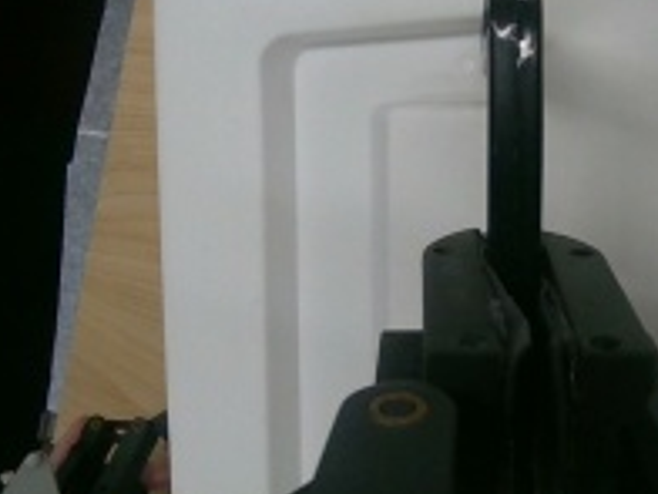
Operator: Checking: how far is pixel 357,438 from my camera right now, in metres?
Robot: It's 0.071 metres away.
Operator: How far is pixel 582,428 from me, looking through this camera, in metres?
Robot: Roughly 0.076 metres from the viewpoint.
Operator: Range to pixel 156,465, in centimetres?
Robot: It's 38.1 centimetres away.
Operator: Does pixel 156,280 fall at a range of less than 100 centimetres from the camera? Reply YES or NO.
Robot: YES
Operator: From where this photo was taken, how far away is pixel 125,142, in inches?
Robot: Depth: 19.0 inches.
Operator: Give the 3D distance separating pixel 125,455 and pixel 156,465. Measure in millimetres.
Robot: Roughly 15 millimetres.
